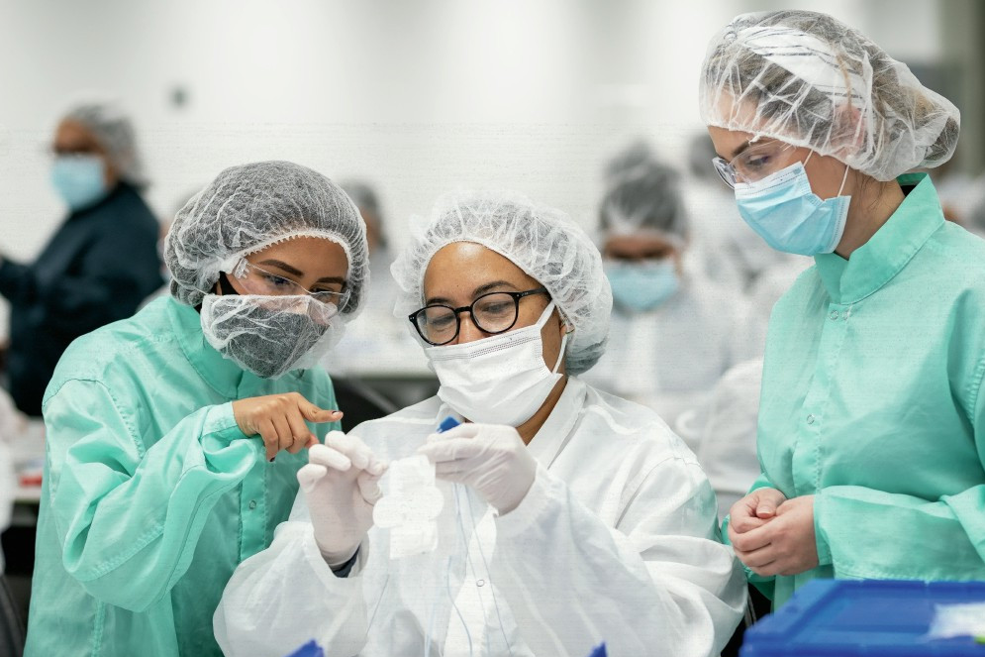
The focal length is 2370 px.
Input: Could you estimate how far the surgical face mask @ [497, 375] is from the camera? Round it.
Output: The depth is 2.34 m.
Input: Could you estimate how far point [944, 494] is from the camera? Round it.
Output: The depth is 2.26 m.
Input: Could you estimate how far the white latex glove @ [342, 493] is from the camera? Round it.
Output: The depth is 2.22 m.
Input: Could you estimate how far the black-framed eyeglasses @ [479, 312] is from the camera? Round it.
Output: The depth is 2.37 m.
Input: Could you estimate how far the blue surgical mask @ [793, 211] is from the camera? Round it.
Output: The depth is 2.29 m.
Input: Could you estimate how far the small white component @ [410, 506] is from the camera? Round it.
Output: The depth is 2.22 m.
